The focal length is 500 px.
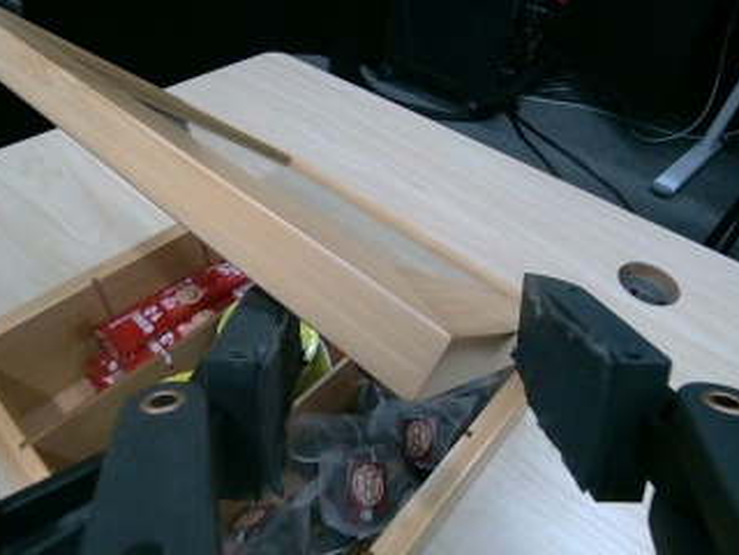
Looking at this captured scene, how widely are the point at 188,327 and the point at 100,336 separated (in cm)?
5.0

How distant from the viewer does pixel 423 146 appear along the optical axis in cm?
53.9

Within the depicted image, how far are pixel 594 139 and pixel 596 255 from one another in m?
1.592

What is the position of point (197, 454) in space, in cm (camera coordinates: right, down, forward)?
(-1.9, 1.9, 5.4)

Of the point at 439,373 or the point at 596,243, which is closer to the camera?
the point at 439,373

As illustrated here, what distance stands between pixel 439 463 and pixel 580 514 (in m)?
0.119

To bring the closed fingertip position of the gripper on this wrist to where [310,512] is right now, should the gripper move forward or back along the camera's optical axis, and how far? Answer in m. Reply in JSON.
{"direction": "forward", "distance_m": 0.123}

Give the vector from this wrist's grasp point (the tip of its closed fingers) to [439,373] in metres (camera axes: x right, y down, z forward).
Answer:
(0.003, 0.008, -0.035)

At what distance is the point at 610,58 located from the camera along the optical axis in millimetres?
1810

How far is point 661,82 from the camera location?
1603mm

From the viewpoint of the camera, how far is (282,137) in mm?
534

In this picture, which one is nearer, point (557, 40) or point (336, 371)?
point (336, 371)

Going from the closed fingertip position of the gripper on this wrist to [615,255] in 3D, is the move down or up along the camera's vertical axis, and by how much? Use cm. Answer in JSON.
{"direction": "up", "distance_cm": 2.6}

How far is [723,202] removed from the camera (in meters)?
1.613

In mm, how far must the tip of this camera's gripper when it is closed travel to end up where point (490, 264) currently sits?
322

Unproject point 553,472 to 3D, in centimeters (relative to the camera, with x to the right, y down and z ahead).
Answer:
(11.0, 11.7, 30.0)

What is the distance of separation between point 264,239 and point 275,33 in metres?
1.680

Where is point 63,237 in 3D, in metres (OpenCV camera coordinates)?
(-0.252, -0.033, 0.410)

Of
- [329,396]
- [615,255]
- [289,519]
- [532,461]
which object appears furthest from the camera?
[615,255]

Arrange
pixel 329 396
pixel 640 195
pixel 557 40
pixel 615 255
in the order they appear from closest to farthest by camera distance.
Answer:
pixel 329 396
pixel 615 255
pixel 640 195
pixel 557 40

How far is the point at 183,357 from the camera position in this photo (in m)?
0.263

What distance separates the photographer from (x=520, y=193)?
0.494 m

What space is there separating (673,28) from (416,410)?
174.7 centimetres

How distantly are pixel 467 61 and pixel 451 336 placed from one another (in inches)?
72.46

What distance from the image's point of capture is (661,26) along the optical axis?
5.087ft

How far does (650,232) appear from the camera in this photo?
0.466 meters

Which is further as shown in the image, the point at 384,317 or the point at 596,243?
the point at 596,243
